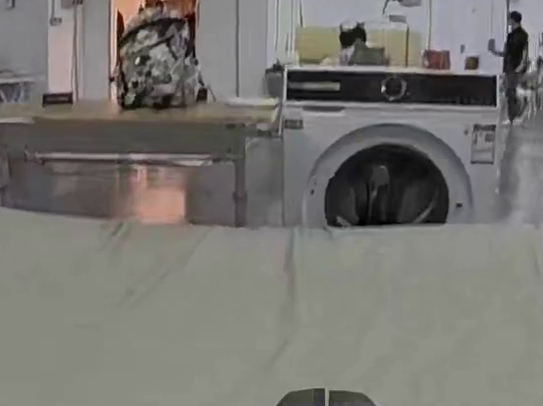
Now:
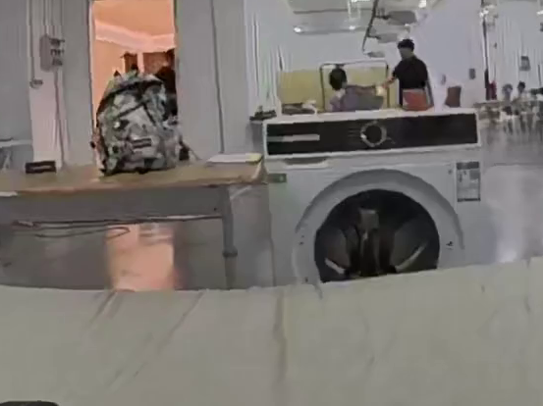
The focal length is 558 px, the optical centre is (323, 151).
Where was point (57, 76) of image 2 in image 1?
[77, 14]
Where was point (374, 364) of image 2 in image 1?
[382, 304]
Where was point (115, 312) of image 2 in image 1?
[125, 239]
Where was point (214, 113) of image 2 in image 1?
[232, 61]
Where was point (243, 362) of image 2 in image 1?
[252, 293]
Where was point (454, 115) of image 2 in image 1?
[475, 76]
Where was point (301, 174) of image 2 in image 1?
[318, 121]
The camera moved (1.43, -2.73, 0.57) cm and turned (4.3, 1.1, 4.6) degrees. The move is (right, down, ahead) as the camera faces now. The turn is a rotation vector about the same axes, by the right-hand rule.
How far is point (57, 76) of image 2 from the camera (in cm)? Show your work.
Same point in image 1: (77, 14)
Lens distortion: too large to triangulate
Depth ≈ 632.9 cm
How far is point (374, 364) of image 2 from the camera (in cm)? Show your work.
Same point in image 1: (382, 304)
Lens distortion: too large to triangulate
Depth ≈ 64.0 cm
